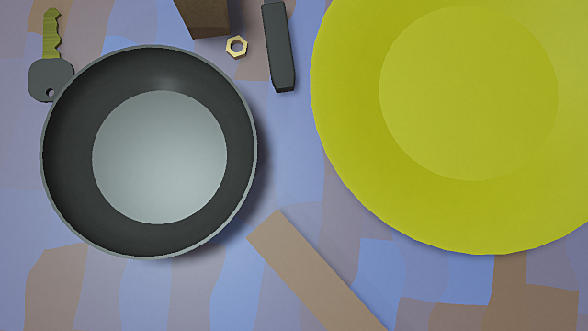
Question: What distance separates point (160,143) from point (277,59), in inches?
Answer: 2.7 inches

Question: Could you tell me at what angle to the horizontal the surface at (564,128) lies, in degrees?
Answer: 27 degrees

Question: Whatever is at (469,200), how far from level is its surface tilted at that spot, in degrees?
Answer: 27 degrees

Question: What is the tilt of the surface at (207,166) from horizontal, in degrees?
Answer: 0 degrees

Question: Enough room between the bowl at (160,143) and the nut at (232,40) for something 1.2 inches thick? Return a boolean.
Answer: false

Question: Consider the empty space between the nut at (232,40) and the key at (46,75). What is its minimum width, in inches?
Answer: 2.9 inches

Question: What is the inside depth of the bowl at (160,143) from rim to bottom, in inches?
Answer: 0.8 inches

